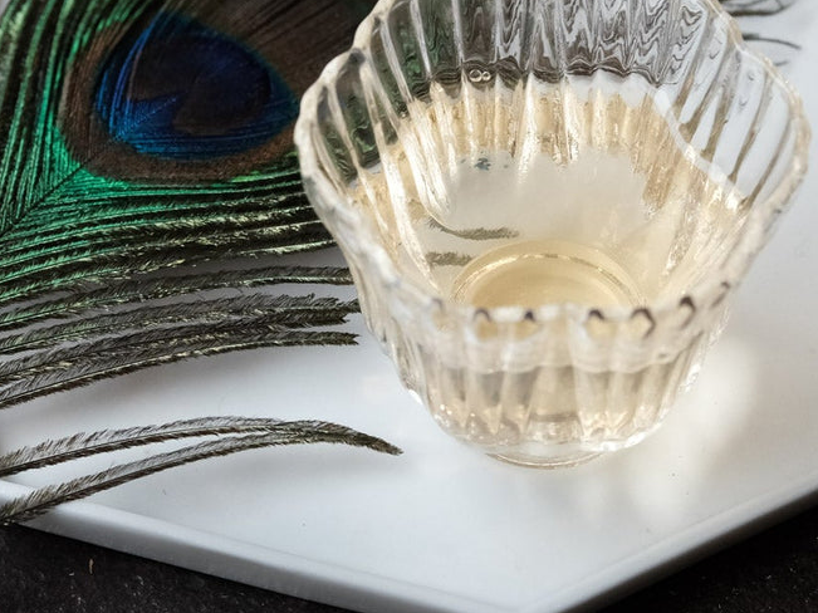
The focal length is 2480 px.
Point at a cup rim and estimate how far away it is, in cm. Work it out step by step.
Position in the image: (543, 312)
Edge pixels: (298, 155), (796, 187)
Apparent size = √((796 - 298)² + (187 - 155)²) = 499 px
True size ≈ 5.9 cm
Depth = focal length · true size / apparent size = 2480 · 5.9 / 499 = 29.3 cm
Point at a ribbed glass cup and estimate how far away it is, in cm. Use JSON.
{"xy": [548, 191], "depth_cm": 33.0}
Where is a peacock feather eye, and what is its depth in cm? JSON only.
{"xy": [211, 72], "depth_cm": 34.7}
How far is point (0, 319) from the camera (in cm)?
32.3
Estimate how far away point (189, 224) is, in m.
0.328
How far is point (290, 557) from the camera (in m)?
0.311
